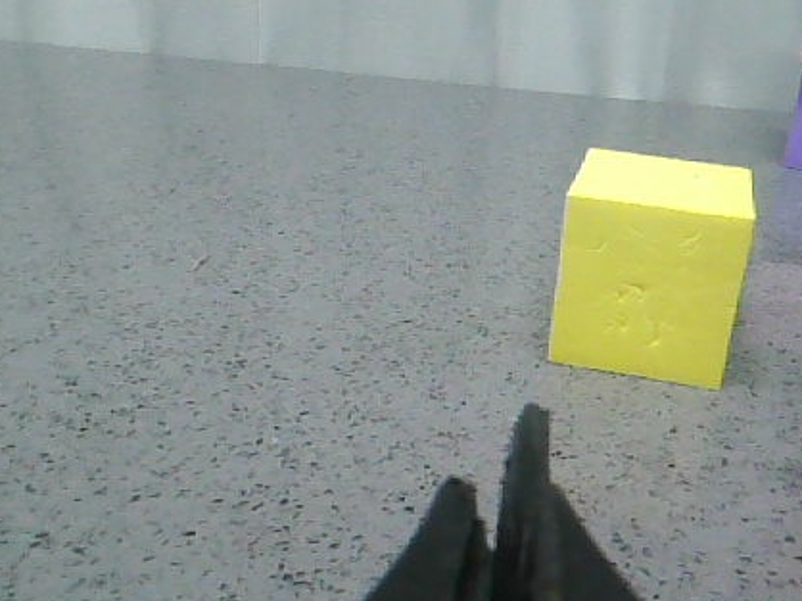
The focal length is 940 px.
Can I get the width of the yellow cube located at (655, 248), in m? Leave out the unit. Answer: 0.059
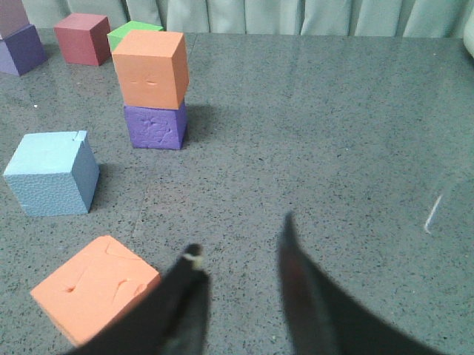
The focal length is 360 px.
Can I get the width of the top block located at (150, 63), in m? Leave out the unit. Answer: 0.080
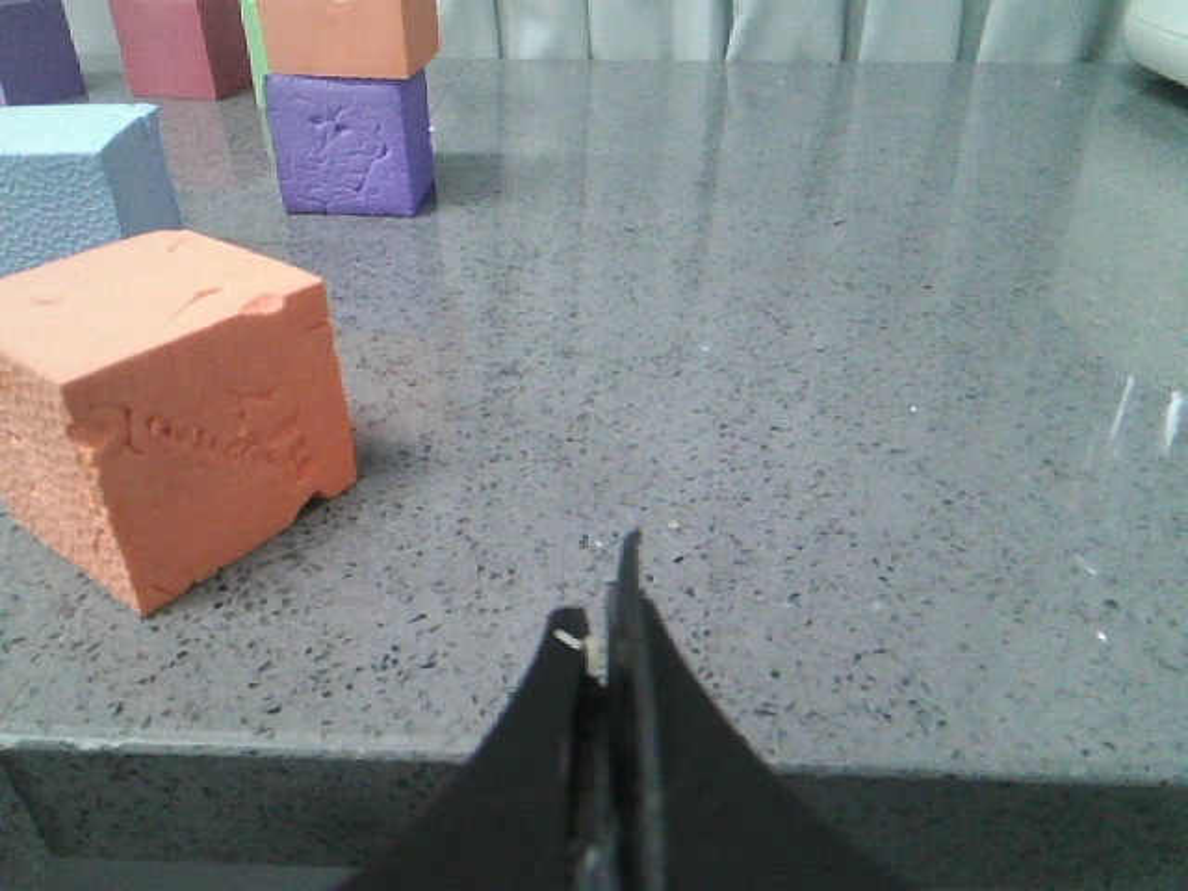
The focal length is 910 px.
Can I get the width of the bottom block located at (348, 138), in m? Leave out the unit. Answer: 0.068
